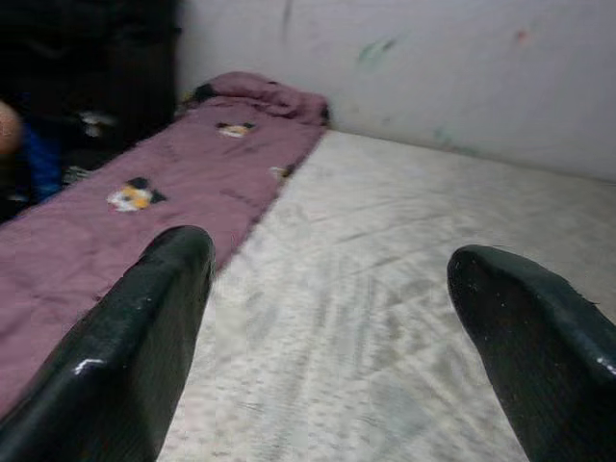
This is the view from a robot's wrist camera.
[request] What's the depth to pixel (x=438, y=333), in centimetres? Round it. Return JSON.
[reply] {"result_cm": 63}
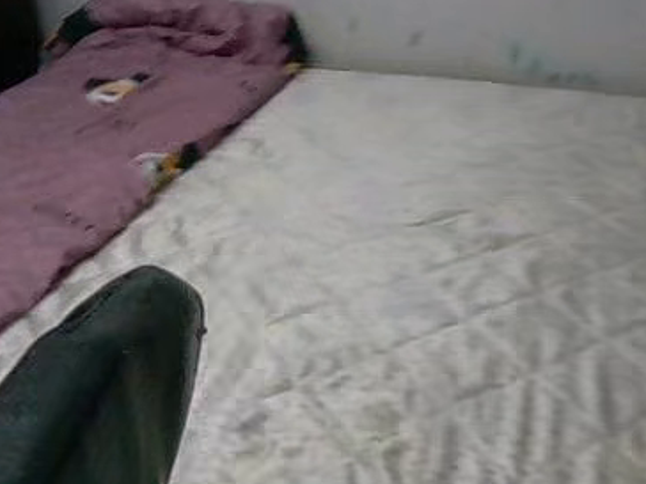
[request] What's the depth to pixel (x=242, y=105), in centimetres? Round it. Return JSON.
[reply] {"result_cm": 121}
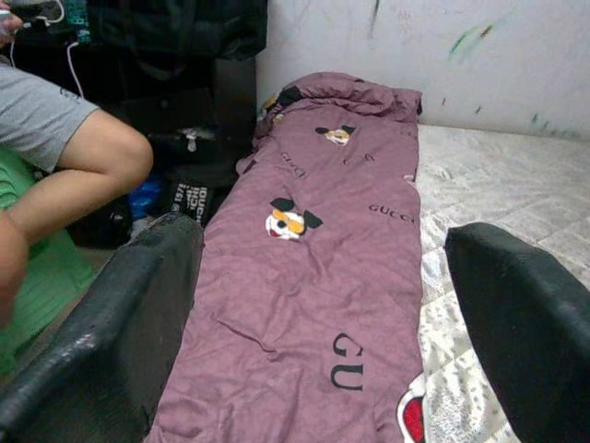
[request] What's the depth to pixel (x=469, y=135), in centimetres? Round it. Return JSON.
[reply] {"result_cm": 127}
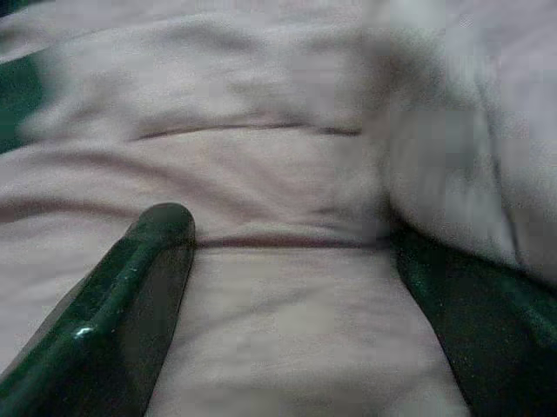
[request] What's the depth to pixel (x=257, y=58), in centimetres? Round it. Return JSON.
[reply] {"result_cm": 12}
